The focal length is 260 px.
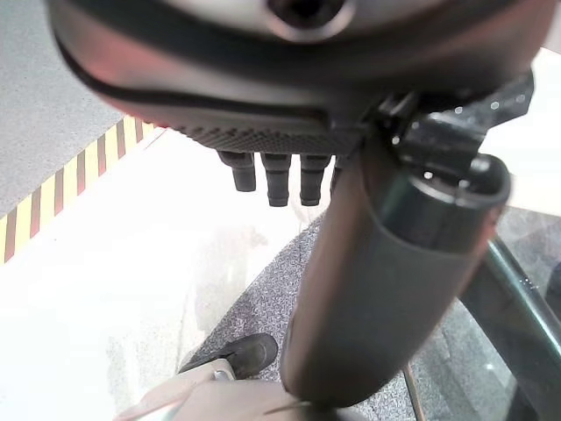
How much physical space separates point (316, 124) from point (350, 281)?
50 mm

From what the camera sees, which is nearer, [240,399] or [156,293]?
[240,399]

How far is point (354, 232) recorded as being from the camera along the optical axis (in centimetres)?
8.4

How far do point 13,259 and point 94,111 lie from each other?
0.39 metres

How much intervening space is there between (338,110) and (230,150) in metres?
0.04

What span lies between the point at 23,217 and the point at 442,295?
779 millimetres

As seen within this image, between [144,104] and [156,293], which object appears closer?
[144,104]

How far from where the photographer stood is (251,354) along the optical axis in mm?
526

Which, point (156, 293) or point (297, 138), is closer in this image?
point (297, 138)

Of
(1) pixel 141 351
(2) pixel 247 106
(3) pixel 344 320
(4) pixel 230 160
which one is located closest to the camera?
(2) pixel 247 106

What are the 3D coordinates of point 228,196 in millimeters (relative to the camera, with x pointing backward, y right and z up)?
(-664, -166, 62)

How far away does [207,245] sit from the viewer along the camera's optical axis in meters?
0.61

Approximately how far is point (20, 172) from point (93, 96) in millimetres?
254

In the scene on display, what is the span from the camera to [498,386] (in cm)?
60.2

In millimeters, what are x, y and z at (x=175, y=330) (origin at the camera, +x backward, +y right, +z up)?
(-544, -243, -224)

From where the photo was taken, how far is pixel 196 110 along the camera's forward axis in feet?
0.21

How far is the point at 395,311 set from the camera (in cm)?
8.6

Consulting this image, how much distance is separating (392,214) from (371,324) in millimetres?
40

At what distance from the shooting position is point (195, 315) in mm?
559

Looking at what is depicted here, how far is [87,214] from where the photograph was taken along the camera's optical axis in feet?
1.91

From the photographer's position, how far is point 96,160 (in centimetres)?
62.6

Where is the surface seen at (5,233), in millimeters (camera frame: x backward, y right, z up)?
(-537, -596, -27)

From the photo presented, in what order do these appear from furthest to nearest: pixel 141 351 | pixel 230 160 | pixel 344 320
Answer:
pixel 141 351 > pixel 230 160 > pixel 344 320
